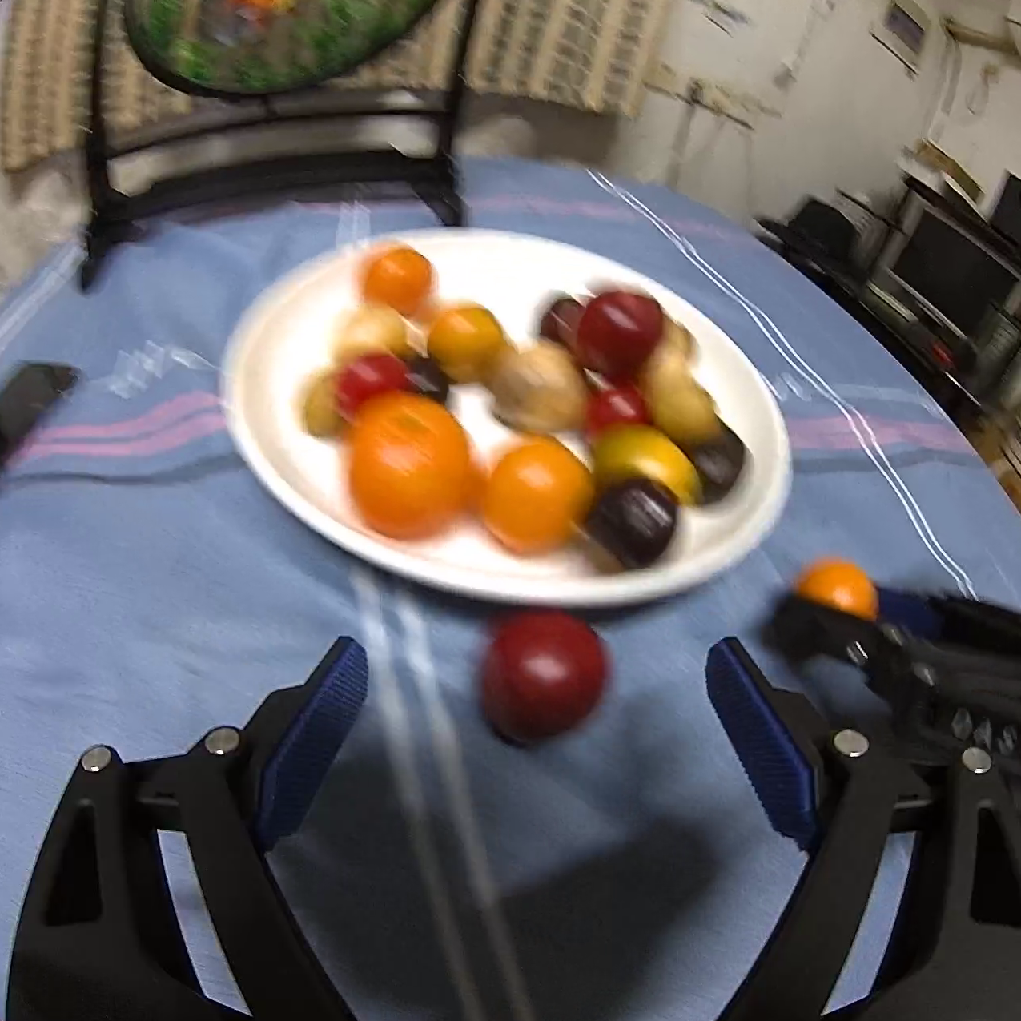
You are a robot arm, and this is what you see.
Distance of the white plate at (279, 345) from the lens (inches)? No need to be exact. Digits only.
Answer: 8
